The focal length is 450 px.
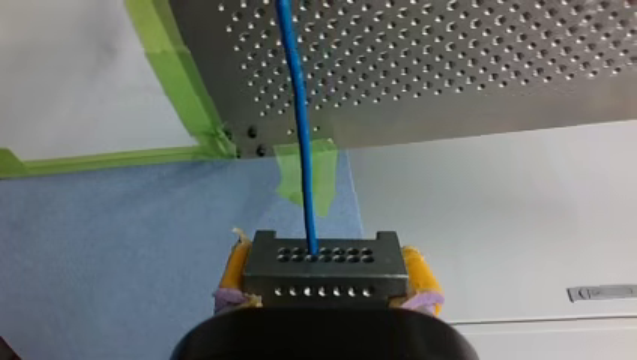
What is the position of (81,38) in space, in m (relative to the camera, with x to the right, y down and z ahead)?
(-0.223, -0.144, 0.424)

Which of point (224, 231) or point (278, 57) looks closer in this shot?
point (278, 57)

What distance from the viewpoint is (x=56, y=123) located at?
0.518 metres

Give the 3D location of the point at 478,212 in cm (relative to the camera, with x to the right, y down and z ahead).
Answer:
(31.4, 3.9, 90.1)

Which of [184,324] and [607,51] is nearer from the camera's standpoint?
[607,51]

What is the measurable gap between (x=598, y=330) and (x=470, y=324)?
212mm

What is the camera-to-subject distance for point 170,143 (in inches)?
20.98

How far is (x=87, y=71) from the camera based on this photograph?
0.454 m

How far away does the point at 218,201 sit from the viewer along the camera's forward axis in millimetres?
653

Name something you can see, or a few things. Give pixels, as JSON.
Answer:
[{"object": "connector", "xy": [325, 269]}]

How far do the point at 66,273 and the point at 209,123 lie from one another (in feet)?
1.345

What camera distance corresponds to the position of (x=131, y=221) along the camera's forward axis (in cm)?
66.7

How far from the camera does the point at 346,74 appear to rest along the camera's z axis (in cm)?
43.6

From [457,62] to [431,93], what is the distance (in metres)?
0.041

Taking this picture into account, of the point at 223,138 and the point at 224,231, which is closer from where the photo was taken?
the point at 223,138

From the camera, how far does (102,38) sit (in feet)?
1.383

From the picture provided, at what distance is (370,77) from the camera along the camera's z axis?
0.437m

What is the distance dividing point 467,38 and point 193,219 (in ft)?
1.486
